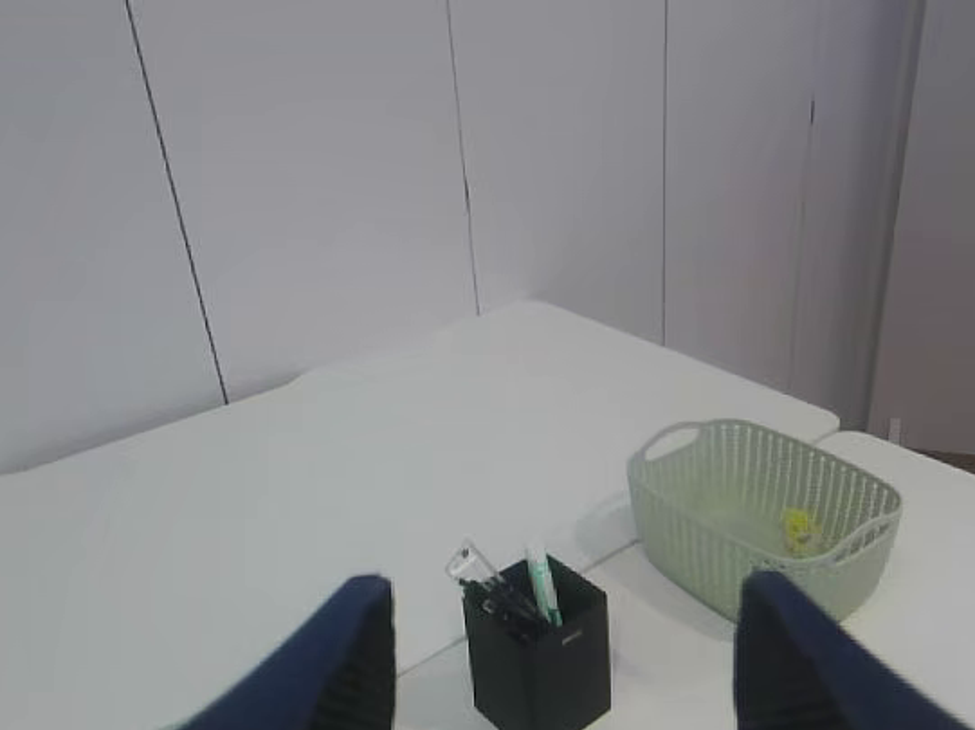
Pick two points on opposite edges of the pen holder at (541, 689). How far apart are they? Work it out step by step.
True span ≈ 9.8 cm
Opposite edges: (470, 667), (608, 651)
Apparent span = √((608 - 470)² + (667 - 651)²) = 139 px
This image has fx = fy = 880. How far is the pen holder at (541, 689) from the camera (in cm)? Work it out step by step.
Depth = focal length × true span / apparent span = 880 × 9.8 / 139 = 62.0 cm
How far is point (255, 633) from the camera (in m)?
0.742
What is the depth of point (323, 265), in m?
1.178
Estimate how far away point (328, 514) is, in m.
0.897
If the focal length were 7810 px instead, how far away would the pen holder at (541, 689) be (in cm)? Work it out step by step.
Depth = focal length × true span / apparent span = 7810 × 9.8 / 139 = 550.6 cm
